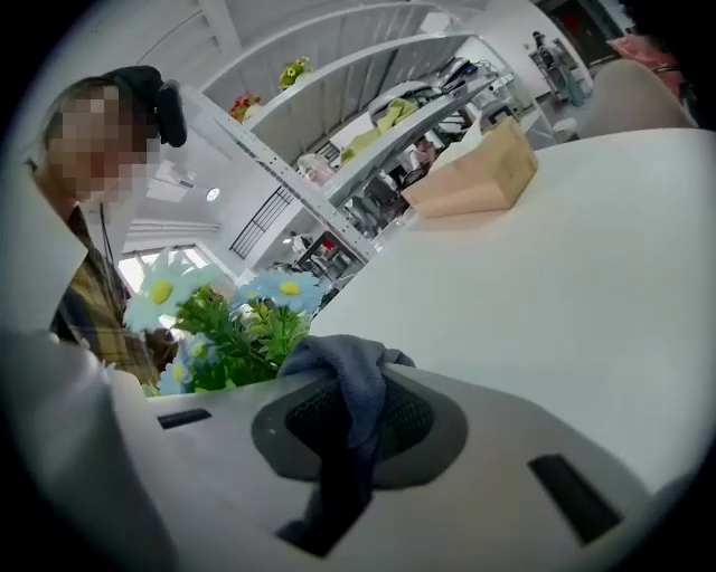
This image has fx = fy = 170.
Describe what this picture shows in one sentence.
A fisheye view shows a gripper with a dark blue cloth beside a white table, with artificial flowers, a tan paper-like object, shelves and a person with a blurred face nearby.
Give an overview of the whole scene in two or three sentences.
The wide-angle view looks over a white tabletop in a bright indoor space, with a bluish-grey cloth at the gripper in the foreground and a brown paper-like object further back. Pale blue daisy-like flowers and a person with a pixelated face are on the left. White shelves holding assorted items stand behind the table.
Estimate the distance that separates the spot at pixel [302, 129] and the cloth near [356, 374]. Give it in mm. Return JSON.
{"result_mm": 1164}
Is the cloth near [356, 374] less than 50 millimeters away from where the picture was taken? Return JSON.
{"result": false}
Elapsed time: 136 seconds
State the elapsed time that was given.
136 seconds
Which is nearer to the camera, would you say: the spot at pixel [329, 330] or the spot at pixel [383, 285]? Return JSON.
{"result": "spot at pixel [383, 285]"}
